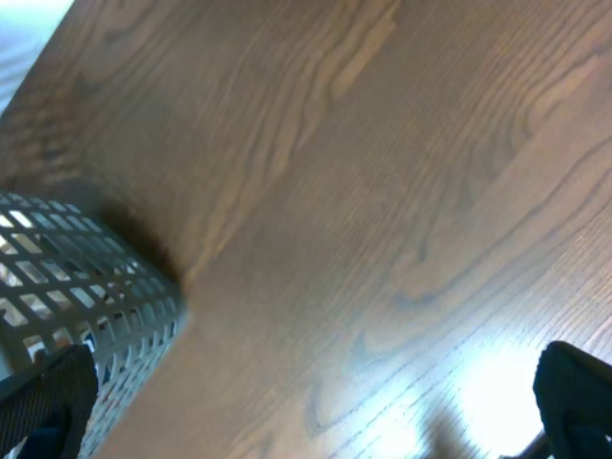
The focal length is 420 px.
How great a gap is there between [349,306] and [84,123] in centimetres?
40.0

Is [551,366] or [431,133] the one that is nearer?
[551,366]

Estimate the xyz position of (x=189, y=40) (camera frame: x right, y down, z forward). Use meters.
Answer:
(-0.137, -0.223, 0.488)

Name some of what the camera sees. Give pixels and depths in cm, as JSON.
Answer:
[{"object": "bare wood-grain table", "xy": [425, 191], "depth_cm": 42.8}]

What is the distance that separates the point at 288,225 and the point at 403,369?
19.9cm

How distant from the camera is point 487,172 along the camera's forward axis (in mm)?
413

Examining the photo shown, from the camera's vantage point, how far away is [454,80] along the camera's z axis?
1.370 ft

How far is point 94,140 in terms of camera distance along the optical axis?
0.523 metres

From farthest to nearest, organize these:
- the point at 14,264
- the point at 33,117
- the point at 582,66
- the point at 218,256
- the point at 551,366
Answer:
the point at 33,117 > the point at 218,256 > the point at 582,66 > the point at 14,264 > the point at 551,366

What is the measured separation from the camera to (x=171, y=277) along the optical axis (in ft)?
1.648

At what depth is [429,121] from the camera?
16.73 inches

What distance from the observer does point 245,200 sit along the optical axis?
18.76 inches

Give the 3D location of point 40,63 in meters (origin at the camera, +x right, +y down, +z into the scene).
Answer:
(-0.344, -0.216, 0.540)

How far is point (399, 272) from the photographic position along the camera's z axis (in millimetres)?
437

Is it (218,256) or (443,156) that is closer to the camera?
(443,156)

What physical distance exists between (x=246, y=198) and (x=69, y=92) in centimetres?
27.7

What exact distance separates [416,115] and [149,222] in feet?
1.095

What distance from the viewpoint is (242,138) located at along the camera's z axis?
47.5 centimetres
